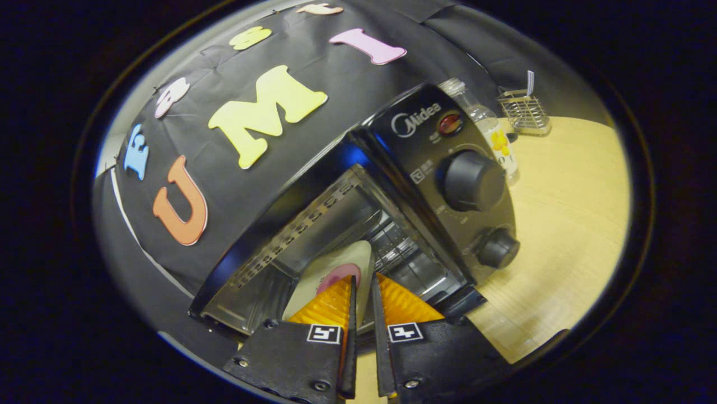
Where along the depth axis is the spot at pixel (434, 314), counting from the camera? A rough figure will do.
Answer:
The camera is 73 millimeters from the spot at pixel (434, 314).
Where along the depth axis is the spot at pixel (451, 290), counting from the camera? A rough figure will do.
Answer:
The camera is 131 millimeters from the spot at pixel (451, 290).
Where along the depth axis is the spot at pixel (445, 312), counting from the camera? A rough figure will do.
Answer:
The camera is 120 millimeters from the spot at pixel (445, 312).
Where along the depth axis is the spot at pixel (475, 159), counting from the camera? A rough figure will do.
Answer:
The camera is 72 millimeters from the spot at pixel (475, 159).
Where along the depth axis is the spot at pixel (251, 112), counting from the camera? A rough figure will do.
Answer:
The camera is 417 millimeters from the spot at pixel (251, 112).
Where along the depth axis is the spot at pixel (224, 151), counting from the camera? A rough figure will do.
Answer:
The camera is 422 millimeters from the spot at pixel (224, 151).
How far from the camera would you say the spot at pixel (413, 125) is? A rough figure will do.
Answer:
About 72 millimeters.
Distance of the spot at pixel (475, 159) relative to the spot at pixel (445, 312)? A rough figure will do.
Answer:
It comes to 143 millimeters.
